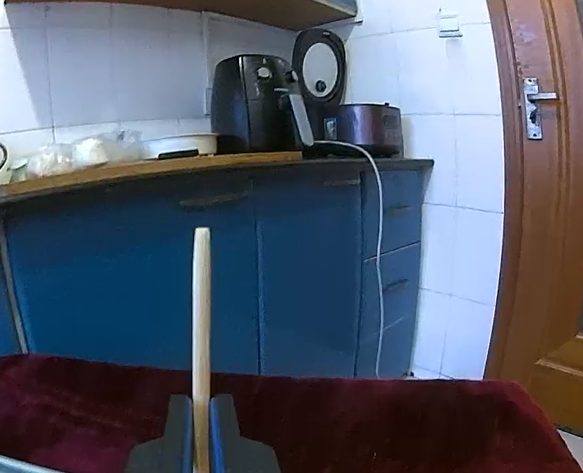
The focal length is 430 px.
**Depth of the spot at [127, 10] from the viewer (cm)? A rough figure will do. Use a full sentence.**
The distance from the camera to the spot at [127, 10] is 107 cm.

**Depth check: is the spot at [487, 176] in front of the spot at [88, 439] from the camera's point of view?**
No

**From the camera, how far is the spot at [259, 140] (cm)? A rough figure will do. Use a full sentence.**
The spot at [259, 140] appears at a camera distance of 107 cm.

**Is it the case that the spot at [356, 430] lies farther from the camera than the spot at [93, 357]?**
No

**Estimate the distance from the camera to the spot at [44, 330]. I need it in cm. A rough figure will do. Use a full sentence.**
The camera is separated from the spot at [44, 330] by 53 cm.

